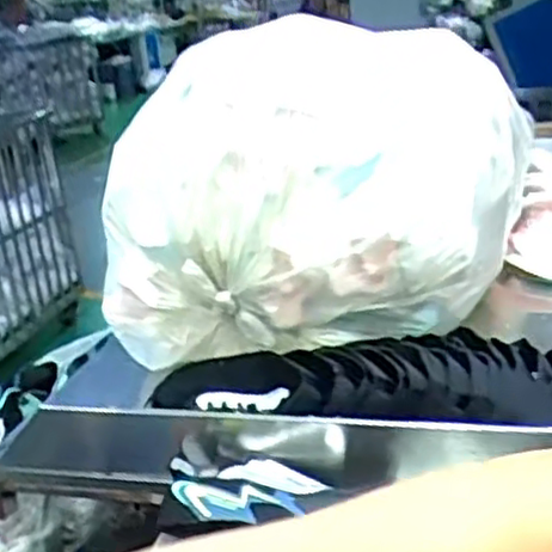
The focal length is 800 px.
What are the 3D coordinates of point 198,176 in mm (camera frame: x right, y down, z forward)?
(-96, -125, 1012)

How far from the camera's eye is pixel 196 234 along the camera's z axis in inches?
40.05

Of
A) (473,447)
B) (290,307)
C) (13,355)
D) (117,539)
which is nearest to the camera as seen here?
(473,447)

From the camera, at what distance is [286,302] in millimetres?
1010

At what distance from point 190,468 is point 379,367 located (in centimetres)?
24.7

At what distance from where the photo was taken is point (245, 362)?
0.963m

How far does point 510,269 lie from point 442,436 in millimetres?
656

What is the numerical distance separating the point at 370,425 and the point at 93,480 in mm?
369

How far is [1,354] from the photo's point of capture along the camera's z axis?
2.671 metres

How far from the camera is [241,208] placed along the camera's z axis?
0.993m

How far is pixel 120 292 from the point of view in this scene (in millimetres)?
1084

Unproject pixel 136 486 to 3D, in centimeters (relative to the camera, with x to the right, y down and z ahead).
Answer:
(-17.0, 25.8, 97.4)

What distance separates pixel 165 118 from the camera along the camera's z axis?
110.6 cm

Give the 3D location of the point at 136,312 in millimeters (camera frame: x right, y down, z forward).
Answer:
(-187, 49, 1085)

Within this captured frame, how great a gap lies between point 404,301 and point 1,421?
0.697m

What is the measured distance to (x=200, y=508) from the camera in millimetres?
846

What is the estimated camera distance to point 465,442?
83.2 cm

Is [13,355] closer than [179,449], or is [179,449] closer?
[179,449]

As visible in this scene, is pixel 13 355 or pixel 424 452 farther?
pixel 13 355

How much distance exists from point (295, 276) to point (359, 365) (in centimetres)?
13.9

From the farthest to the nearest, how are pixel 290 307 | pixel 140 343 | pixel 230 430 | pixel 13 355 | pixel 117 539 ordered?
pixel 13 355
pixel 117 539
pixel 140 343
pixel 290 307
pixel 230 430

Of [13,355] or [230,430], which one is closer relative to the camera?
[230,430]

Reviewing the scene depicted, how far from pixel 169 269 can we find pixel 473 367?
406 mm
